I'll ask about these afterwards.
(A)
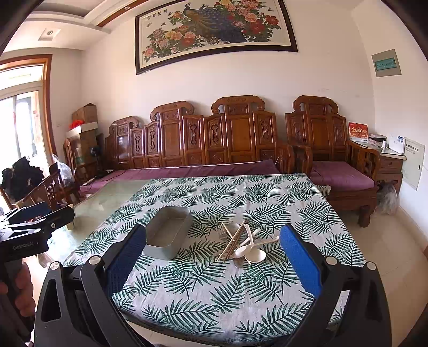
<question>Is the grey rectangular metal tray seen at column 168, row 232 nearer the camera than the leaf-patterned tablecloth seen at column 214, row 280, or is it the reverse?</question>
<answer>the leaf-patterned tablecloth</answer>
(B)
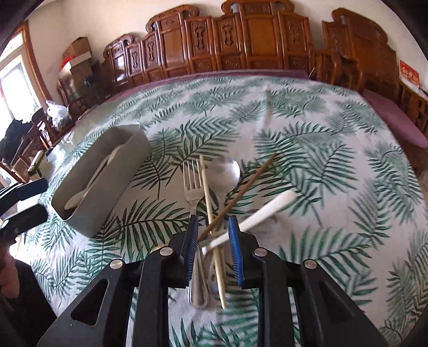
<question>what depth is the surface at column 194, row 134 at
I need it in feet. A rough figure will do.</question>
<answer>approx. 1 ft</answer>
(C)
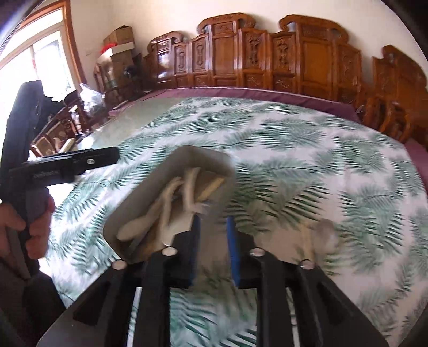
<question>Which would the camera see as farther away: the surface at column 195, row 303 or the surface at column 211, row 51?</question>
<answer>the surface at column 211, row 51</answer>
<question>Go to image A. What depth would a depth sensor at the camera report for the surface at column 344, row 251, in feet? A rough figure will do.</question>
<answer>approx. 1 ft</answer>
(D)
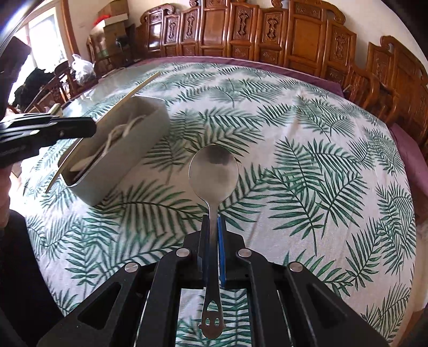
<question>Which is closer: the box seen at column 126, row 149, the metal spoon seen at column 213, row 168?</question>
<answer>the metal spoon</answer>
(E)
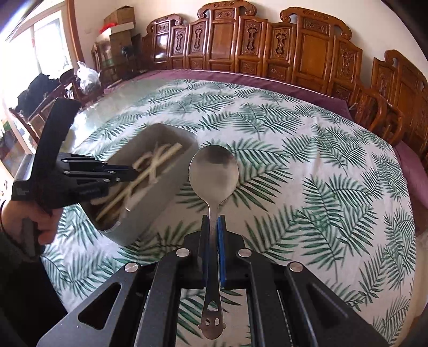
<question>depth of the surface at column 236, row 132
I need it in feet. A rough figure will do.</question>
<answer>approx. 1 ft</answer>
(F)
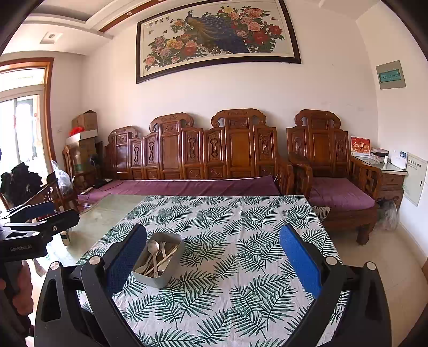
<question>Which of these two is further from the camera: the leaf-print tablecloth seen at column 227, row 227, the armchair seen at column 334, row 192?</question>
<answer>the armchair</answer>
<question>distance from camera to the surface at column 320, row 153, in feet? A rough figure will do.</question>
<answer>approx. 4 ft</answer>
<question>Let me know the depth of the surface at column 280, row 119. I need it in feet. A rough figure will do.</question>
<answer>approx. 5 ft</answer>
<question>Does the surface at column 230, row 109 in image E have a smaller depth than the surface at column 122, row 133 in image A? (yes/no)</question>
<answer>yes</answer>
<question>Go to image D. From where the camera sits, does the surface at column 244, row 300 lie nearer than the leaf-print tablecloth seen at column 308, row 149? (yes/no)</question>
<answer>yes</answer>
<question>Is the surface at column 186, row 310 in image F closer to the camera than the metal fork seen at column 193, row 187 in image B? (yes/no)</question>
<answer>no</answer>
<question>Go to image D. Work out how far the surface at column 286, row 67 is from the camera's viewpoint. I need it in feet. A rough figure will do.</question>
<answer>approx. 3 ft</answer>
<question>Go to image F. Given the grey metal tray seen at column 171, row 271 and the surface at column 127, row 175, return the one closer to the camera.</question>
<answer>the grey metal tray seen at column 171, row 271</answer>
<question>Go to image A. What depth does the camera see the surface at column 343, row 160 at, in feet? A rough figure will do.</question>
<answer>approx. 4 ft</answer>
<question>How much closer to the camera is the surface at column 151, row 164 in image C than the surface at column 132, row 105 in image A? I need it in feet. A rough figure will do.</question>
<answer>4 ft</answer>
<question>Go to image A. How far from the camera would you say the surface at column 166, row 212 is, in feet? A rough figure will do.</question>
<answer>approx. 2 ft</answer>
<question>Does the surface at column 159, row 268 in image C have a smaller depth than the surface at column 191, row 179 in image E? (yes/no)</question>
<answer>yes</answer>
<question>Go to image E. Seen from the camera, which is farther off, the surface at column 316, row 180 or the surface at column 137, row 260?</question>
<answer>the surface at column 316, row 180</answer>
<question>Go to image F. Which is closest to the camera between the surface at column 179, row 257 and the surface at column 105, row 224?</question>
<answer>the surface at column 179, row 257</answer>
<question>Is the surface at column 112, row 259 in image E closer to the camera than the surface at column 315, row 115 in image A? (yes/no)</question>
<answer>yes</answer>
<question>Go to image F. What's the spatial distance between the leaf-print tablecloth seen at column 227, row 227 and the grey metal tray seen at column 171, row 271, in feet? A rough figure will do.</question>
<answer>approx. 1 ft</answer>
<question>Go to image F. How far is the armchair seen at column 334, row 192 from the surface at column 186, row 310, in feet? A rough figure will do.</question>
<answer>approx. 4 ft</answer>
